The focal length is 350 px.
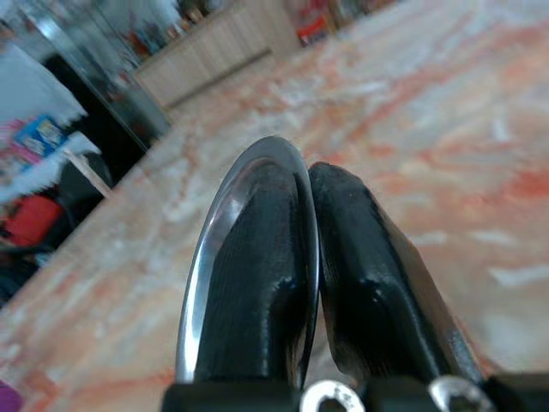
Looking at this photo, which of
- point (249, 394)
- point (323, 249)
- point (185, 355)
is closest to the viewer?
point (249, 394)

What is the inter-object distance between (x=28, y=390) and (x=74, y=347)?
0.051 meters

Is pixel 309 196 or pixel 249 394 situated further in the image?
pixel 309 196

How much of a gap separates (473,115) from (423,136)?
42 millimetres

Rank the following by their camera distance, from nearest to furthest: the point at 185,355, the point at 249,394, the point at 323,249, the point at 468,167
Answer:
the point at 249,394 < the point at 323,249 < the point at 185,355 < the point at 468,167

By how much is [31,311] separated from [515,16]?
72.7 cm

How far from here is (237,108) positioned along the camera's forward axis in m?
0.732

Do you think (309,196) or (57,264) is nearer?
(309,196)

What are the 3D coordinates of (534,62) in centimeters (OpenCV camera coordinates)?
(22.7, -11.9, 30.1)

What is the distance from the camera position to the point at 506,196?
0.214 metres

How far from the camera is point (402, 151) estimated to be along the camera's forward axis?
1.007 ft

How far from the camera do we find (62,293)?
487 mm

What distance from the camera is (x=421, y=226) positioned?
9.11 inches

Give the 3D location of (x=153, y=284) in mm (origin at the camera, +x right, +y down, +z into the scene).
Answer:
(-129, 90, 368)

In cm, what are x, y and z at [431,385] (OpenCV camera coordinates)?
(2.6, 3.1, 5.8)

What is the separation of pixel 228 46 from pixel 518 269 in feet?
3.926

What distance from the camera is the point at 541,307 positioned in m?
0.158

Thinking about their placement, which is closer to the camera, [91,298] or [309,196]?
[309,196]

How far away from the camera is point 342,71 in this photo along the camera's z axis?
551mm

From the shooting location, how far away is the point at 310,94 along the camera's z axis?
0.552 metres

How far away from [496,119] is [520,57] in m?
0.096

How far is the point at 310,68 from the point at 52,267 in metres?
0.592

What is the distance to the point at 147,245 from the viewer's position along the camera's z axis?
0.450 metres
